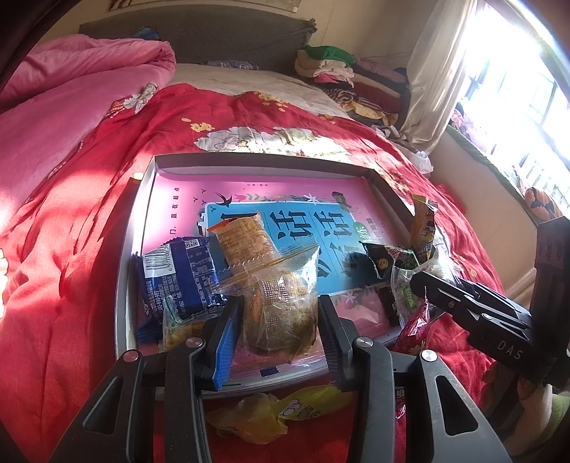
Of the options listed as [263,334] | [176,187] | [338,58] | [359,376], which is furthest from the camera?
[338,58]

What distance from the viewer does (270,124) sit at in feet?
1.36

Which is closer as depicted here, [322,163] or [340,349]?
[340,349]

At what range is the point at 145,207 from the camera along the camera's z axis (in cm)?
17.5

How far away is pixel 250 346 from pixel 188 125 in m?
0.35

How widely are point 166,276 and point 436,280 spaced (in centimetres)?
18.9

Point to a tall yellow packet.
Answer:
[424,224]

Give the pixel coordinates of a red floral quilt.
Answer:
[71,249]

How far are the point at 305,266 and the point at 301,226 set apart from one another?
0.362 ft

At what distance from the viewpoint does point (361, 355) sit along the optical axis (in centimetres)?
7.0

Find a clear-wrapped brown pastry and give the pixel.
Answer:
(285,303)

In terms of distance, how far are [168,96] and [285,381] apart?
586mm

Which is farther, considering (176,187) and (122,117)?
(122,117)

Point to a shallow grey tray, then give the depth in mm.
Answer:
(123, 285), 114 mm

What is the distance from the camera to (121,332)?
95 millimetres

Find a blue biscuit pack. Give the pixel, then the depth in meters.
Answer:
[178,274], 0.132 meters

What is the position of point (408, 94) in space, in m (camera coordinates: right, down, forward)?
(1.064, -1.241, 1.289)

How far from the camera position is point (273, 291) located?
0.337 ft

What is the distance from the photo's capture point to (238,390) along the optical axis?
9.4cm

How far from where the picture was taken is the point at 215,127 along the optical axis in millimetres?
342

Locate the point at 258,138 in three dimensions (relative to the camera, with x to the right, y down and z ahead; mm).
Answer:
(-38, -180, 343)

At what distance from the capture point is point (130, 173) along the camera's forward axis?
194 mm

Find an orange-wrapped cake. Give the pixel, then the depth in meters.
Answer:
[246,242], 0.163 meters
